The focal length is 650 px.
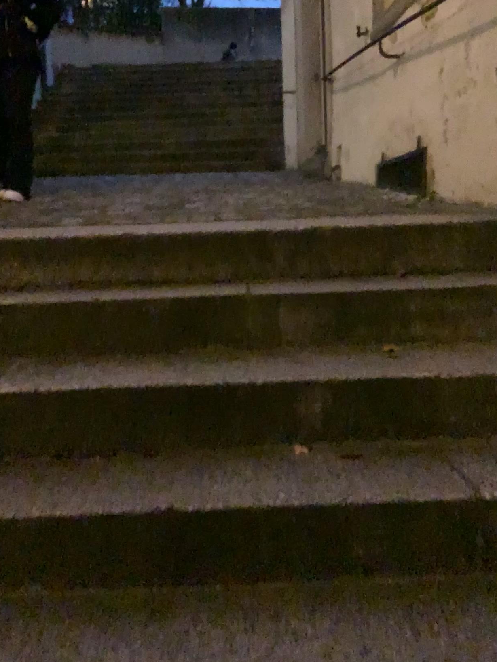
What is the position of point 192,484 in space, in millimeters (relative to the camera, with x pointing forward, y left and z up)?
(1321, 113, -309)

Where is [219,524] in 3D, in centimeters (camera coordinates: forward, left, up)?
(126, 5, -37)

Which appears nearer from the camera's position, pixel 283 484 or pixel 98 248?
pixel 283 484

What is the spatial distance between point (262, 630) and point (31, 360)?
98 centimetres

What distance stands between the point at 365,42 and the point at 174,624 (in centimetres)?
387

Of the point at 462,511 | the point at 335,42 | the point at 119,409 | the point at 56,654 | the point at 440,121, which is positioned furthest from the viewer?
the point at 335,42

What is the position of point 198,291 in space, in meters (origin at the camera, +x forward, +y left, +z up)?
(1.84, 0.14, 0.11)

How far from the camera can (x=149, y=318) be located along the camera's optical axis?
5.91 feet

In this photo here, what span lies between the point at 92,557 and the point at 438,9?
280 cm

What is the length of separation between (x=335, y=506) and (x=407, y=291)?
820mm

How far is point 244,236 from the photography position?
2.10m

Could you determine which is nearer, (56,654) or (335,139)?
(56,654)

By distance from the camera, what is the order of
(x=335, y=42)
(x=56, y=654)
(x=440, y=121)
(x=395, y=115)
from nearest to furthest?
(x=56, y=654) → (x=440, y=121) → (x=395, y=115) → (x=335, y=42)

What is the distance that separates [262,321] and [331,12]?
11.9 ft

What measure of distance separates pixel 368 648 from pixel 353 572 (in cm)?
20

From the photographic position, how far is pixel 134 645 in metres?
1.09

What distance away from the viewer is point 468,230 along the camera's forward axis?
6.79ft

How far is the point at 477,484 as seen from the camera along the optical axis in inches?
51.4

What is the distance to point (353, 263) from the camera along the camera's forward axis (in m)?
2.06

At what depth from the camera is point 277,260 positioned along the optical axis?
2066mm

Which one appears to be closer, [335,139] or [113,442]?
[113,442]

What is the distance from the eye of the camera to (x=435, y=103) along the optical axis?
9.92 ft

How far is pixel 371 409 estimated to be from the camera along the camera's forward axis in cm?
153
